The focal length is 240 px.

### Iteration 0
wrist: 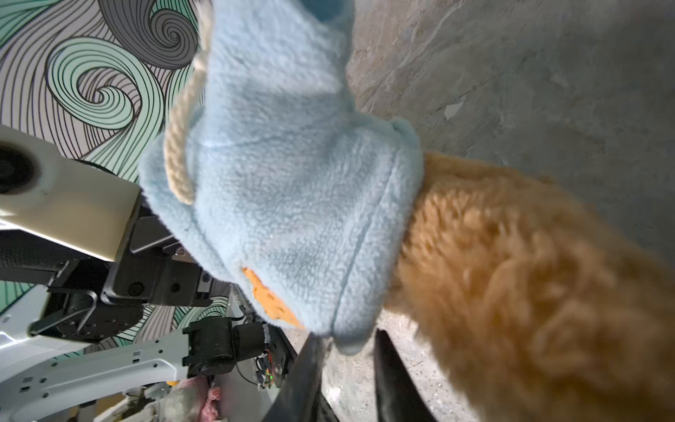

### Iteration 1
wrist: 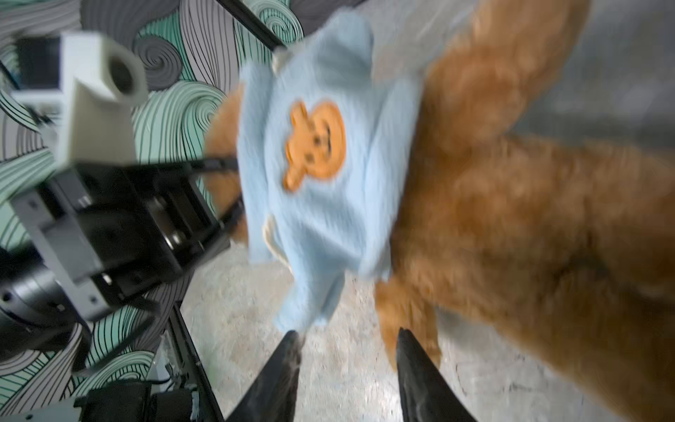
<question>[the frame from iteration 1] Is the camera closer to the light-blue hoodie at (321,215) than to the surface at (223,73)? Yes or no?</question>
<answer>Yes</answer>
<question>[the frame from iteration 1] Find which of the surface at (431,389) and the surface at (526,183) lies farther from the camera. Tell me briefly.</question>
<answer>Looks like the surface at (526,183).</answer>
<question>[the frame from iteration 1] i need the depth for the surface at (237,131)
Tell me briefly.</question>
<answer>About 135 mm.</answer>
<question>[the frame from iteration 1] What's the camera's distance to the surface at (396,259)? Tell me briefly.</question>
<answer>Looks like 140 mm.</answer>
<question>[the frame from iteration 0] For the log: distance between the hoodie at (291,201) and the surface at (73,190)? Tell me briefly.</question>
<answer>Just about 148 mm.</answer>
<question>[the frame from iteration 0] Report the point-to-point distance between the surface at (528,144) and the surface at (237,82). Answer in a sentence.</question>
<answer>I get 224 mm.</answer>
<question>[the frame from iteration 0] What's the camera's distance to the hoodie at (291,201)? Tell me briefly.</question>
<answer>Looks like 72 mm.</answer>
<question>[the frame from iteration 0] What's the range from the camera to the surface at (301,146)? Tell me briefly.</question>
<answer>Roughly 69 mm from the viewpoint.</answer>
